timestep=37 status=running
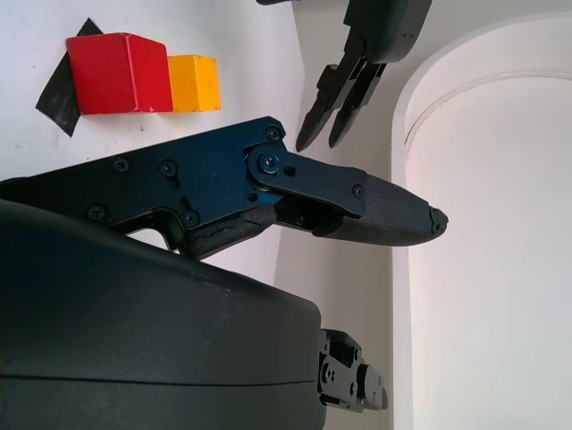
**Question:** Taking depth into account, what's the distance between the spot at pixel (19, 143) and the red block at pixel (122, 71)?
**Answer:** roughly 7.5 cm

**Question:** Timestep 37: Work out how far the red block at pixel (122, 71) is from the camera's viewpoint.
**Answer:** It's roughly 23.0 cm from the lens.

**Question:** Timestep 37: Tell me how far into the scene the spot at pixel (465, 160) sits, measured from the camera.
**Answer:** Around 68.0 cm.

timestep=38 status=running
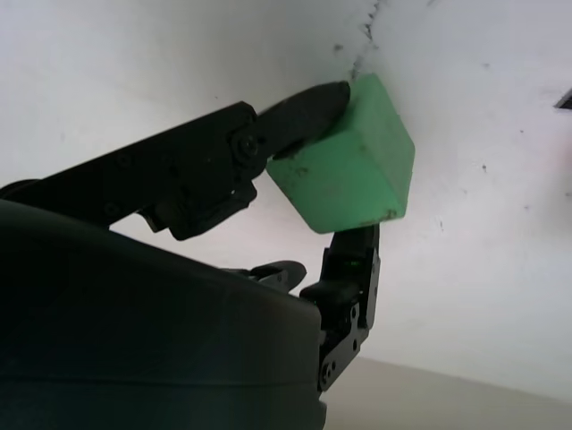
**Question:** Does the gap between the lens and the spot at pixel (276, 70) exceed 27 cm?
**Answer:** No.

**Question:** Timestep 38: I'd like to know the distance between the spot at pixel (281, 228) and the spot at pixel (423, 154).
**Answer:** They're about 14.5 cm apart.

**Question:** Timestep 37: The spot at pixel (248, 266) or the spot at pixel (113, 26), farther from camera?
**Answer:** The spot at pixel (248, 266) is the farther one.

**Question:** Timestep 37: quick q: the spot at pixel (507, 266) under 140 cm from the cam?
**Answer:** Yes.

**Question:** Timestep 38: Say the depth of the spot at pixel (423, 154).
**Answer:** It's roughly 22.2 cm from the lens.

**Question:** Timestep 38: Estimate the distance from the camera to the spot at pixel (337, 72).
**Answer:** That's 18.6 cm.

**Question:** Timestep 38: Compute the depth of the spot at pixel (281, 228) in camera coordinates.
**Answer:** 32.1 cm, roughly.

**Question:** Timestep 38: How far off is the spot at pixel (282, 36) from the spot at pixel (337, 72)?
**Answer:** Around 3.4 cm.

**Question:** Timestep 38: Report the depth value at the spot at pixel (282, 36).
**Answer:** Depth: 17.7 cm.

